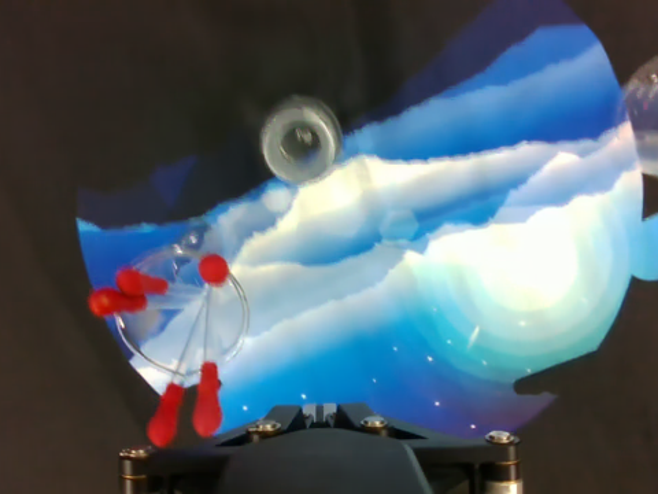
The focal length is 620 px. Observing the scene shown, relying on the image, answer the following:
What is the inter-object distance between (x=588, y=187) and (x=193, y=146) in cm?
25.2

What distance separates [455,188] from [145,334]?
0.763 feet

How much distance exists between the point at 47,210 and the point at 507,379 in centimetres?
33.2

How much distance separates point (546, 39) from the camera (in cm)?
37.2

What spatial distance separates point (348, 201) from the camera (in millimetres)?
401

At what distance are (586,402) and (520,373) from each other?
0.052 m

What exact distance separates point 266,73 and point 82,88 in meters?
0.115

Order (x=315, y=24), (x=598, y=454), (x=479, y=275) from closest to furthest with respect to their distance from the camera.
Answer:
(x=315, y=24)
(x=479, y=275)
(x=598, y=454)

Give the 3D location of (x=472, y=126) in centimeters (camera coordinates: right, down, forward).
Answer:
(8.9, -7.4, 38.7)

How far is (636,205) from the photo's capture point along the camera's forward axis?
1.306ft

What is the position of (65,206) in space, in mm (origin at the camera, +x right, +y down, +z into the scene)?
(-173, -26, 407)

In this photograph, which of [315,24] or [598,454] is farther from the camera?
[598,454]

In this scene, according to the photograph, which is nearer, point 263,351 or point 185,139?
point 185,139

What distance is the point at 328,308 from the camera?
1.384 feet

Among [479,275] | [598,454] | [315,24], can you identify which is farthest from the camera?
[598,454]

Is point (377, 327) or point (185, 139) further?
point (377, 327)

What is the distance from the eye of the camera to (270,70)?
1.248ft

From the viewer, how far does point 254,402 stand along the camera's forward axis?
443 millimetres

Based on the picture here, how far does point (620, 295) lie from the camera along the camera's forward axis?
0.415 meters

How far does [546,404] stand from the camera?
1.436 ft

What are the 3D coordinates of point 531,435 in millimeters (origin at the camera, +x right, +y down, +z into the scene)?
(145, 135, 445)

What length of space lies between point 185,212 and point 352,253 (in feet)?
0.372

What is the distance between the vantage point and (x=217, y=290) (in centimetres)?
42.0
